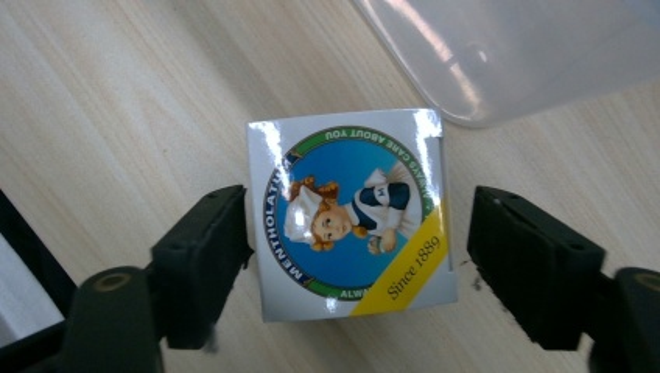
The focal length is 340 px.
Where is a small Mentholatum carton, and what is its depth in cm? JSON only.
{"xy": [349, 190], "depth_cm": 7.4}
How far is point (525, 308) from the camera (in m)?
0.07
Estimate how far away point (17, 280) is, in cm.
16.9
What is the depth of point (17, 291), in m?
0.17
